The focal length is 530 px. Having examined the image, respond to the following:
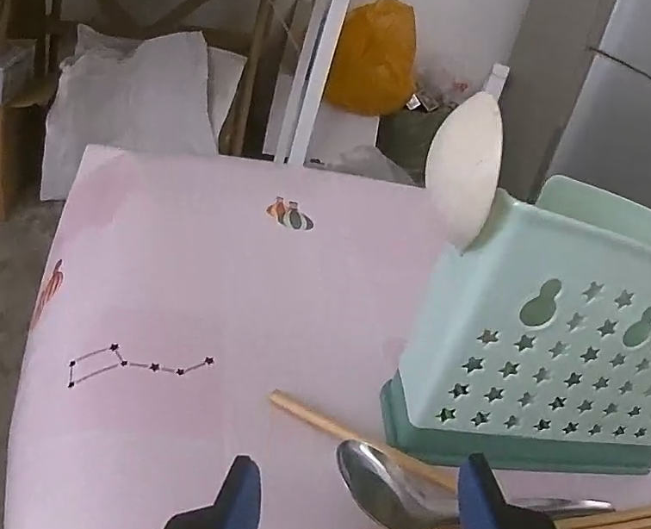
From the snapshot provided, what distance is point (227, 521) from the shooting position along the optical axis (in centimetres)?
8.7

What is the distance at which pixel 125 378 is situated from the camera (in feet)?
0.818

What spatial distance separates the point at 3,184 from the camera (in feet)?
3.678

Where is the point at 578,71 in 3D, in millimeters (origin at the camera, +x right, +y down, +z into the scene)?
(871, -715, 1641)

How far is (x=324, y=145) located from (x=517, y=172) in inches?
30.08

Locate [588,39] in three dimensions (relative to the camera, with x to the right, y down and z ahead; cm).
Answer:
(89.9, -83.0, 158.8)

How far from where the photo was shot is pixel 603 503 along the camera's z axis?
0.244 m

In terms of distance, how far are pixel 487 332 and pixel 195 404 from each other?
0.464ft

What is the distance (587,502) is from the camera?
0.241m

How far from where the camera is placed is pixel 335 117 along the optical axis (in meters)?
1.727

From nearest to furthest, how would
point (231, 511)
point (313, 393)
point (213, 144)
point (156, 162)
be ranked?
point (231, 511) < point (313, 393) < point (156, 162) < point (213, 144)

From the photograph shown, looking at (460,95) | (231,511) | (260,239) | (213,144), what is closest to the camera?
(231,511)

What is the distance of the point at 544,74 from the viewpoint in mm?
1820

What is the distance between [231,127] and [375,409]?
1.450m

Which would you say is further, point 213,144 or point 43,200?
point 213,144

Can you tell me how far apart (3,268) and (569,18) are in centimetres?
197.1

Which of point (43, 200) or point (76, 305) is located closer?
point (76, 305)

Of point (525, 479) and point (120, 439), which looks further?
point (525, 479)

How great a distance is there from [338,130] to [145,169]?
4.417ft

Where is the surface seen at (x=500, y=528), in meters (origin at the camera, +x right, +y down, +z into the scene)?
(0.031, 0.047, 0.082)

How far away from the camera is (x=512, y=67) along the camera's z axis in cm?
202.8

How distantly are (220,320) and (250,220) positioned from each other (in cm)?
13.4

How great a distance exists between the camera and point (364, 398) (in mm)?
279
